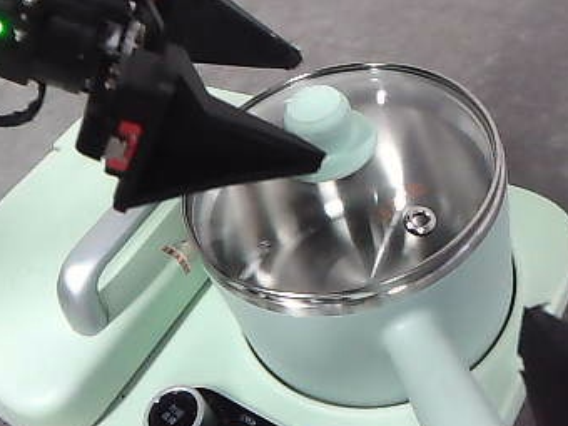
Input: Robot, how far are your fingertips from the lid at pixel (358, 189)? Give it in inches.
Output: 8.9 in
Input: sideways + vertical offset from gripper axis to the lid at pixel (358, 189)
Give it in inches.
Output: 2.0 in right, 2.6 in down
